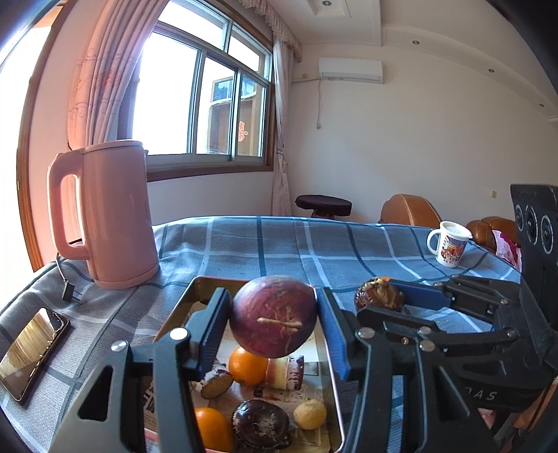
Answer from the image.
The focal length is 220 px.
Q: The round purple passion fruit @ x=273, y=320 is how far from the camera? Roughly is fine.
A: 4 inches
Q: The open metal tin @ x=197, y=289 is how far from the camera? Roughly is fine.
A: 10 inches
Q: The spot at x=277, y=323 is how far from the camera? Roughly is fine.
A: 4 inches
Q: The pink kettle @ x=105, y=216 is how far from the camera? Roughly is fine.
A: 10 inches
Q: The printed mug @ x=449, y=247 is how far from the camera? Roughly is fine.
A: 16 inches
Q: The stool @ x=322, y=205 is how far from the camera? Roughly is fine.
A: 81 inches
